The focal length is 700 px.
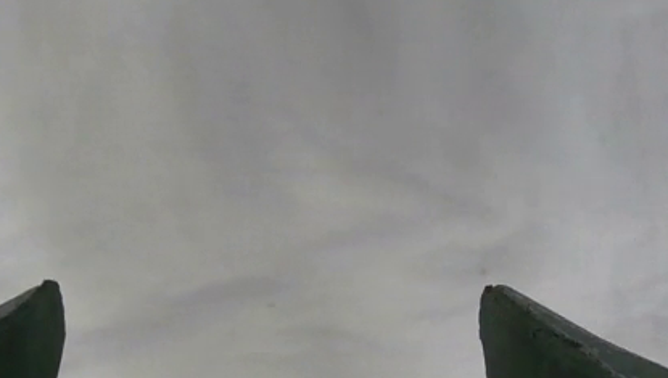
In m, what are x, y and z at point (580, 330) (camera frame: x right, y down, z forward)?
(0.040, 0.023, 0.117)

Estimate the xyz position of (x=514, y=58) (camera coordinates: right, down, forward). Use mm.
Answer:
(45, -32, 177)

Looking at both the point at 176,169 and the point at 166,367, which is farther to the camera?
the point at 166,367

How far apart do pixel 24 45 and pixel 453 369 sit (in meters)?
0.162

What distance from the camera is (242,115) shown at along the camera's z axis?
0.196 meters

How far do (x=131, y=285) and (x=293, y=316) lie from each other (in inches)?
2.19

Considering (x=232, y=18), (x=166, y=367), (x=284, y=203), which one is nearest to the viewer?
(x=232, y=18)

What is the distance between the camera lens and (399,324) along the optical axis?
0.216 metres

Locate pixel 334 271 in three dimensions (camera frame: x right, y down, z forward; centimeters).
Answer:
(0.0, 2.5, 21.2)

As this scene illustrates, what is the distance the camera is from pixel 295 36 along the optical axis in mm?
184

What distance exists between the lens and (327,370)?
228 millimetres

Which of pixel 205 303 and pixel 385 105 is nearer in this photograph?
pixel 385 105

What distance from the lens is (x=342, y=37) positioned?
182mm

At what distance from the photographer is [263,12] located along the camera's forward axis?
0.183 metres

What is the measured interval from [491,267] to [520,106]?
4.8 cm

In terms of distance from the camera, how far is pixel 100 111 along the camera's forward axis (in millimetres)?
203

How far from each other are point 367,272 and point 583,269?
6.1cm

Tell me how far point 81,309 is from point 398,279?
0.111m

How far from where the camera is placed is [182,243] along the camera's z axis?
0.713ft

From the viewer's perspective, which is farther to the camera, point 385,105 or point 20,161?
point 20,161

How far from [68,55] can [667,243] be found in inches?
6.85

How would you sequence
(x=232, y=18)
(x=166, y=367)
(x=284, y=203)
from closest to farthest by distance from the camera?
(x=232, y=18), (x=284, y=203), (x=166, y=367)

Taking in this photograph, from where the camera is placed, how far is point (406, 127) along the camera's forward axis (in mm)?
189
